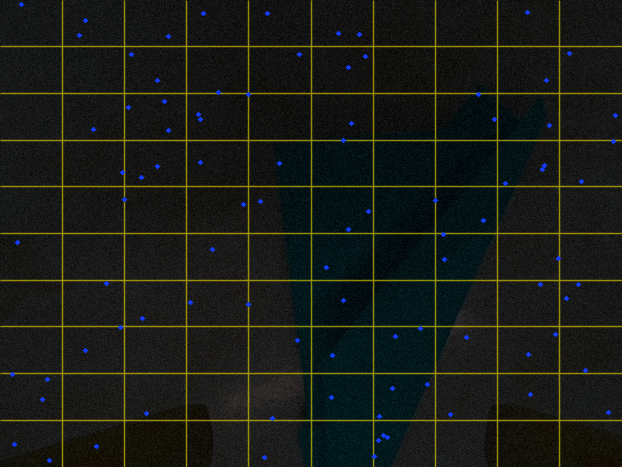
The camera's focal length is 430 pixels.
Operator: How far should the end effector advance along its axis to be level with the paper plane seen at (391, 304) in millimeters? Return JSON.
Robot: {"value_mm": 50}
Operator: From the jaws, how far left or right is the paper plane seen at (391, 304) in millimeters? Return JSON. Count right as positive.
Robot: {"right_mm": 14}
